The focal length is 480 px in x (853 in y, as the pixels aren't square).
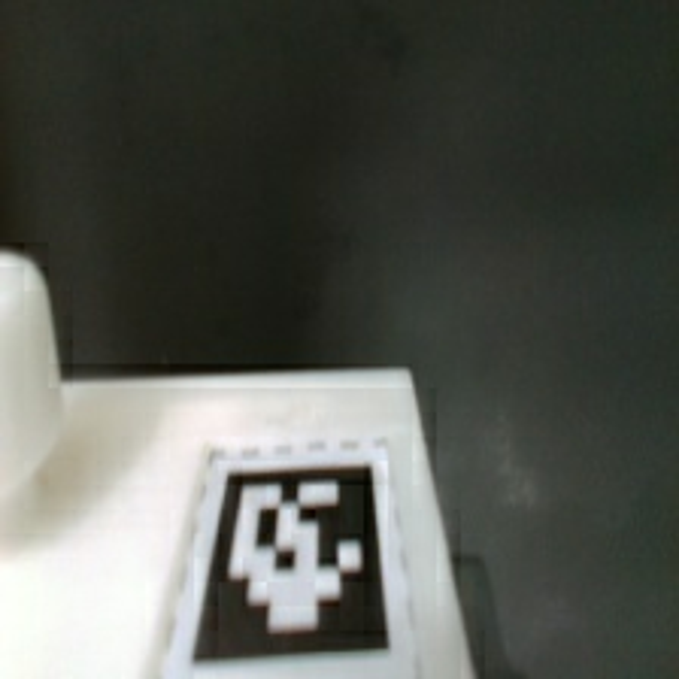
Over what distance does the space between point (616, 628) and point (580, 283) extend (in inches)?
2.87

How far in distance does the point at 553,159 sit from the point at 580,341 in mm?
32

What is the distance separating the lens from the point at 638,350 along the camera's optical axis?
14.0 cm

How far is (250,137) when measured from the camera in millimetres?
122

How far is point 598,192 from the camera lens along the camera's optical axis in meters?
0.13

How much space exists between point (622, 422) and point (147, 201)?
14.0 cm

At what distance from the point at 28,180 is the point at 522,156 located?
0.13 metres

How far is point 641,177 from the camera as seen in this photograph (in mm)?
129

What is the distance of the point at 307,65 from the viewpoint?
11.9cm

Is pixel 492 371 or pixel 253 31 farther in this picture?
pixel 492 371

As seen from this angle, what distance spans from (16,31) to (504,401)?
0.454 feet

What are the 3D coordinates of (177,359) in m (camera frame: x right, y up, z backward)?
(-0.046, -0.004, -0.133)

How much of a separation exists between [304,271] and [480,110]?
52 mm

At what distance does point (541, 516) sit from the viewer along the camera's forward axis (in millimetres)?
150

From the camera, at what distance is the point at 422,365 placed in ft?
0.45

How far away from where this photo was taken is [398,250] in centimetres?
13.0

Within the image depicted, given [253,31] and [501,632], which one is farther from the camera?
[501,632]

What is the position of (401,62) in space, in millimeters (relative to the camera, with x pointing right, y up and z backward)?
(14, 38, -120)

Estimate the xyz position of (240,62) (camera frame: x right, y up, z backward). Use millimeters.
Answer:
(-25, 38, -118)

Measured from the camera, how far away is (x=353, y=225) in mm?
128
